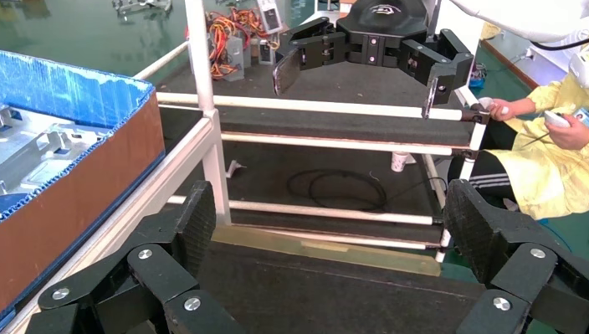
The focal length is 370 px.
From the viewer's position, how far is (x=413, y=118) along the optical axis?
3.593 ft

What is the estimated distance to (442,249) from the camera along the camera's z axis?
1.24 m

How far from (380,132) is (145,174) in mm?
732

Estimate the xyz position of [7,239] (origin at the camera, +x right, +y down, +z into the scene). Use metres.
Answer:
(-0.183, 0.047, 0.237)

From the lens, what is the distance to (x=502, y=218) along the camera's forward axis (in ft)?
0.40

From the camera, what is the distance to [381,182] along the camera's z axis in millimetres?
1475

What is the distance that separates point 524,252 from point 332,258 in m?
0.51

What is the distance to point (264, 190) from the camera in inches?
55.71

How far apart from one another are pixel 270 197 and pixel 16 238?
1143mm

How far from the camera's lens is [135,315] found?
10.3 cm

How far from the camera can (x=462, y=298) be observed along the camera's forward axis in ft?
1.73

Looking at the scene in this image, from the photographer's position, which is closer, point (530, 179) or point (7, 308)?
point (7, 308)

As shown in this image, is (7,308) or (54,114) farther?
(54,114)

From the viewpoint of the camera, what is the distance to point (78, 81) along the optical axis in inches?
17.46

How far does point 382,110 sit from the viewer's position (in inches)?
40.77

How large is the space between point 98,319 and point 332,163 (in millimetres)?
1504

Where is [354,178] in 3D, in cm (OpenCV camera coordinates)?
(24.7, 4.9, 148.8)

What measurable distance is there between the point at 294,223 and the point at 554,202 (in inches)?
33.11

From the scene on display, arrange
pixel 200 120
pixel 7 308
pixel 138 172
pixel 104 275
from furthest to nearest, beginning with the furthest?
pixel 200 120 > pixel 138 172 > pixel 7 308 > pixel 104 275

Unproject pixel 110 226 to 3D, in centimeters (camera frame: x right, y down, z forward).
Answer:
(-18.7, 6.1, 37.6)

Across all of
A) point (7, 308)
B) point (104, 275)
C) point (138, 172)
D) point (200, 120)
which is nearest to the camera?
point (104, 275)

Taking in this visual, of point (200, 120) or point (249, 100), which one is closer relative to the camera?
point (200, 120)

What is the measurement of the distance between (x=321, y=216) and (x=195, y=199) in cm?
118.0
